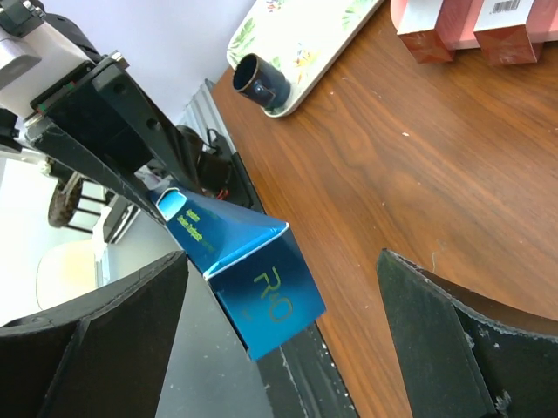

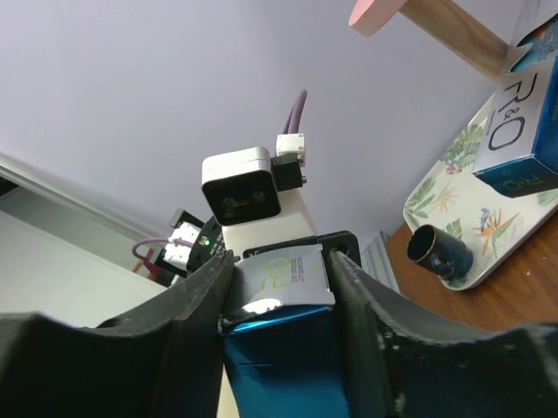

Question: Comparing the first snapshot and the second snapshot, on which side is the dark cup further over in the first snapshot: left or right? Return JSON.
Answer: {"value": "left"}

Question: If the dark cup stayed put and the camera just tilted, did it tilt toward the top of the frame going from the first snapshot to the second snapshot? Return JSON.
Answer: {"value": "yes"}

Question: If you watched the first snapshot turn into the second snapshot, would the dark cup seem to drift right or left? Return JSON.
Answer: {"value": "right"}

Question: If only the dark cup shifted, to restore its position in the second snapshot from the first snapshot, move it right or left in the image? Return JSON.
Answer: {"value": "right"}

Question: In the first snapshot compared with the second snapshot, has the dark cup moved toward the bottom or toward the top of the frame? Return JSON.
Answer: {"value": "toward the top"}

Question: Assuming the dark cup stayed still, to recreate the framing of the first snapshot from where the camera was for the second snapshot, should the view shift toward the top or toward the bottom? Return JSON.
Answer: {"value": "toward the bottom"}

